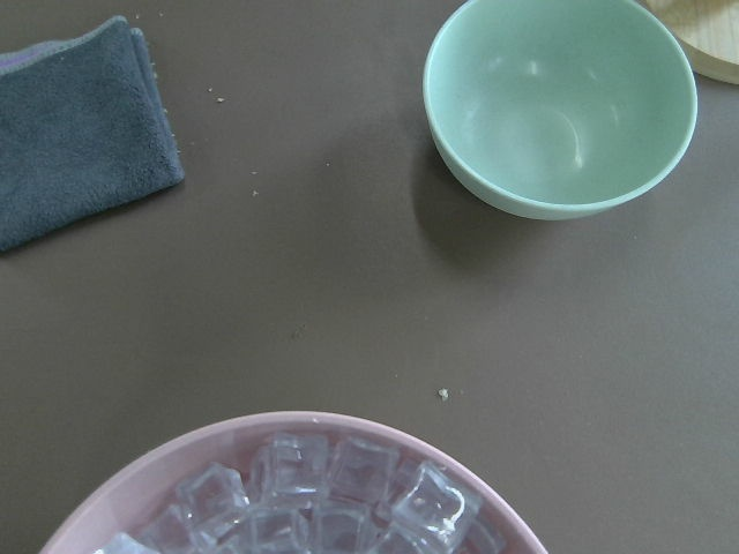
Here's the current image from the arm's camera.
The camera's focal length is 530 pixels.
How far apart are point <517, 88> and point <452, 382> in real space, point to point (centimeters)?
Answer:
About 17.6 cm.
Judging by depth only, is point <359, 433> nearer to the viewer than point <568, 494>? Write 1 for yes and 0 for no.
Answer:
1
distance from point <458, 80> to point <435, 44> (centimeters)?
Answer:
It comes to 2.9 cm.
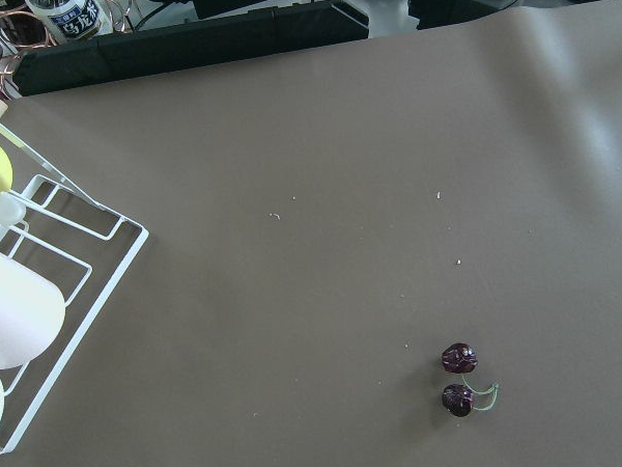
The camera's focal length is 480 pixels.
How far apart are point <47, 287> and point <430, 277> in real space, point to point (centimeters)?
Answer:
About 32.8 cm.
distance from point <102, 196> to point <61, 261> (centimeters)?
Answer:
It comes to 7.4 cm.
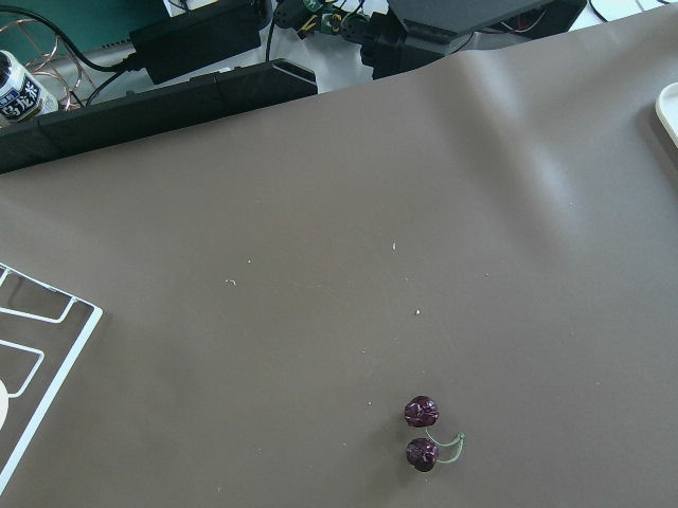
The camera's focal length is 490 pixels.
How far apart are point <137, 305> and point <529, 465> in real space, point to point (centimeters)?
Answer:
About 38.9 cm.
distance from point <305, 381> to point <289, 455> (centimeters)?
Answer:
It comes to 6.4 cm.
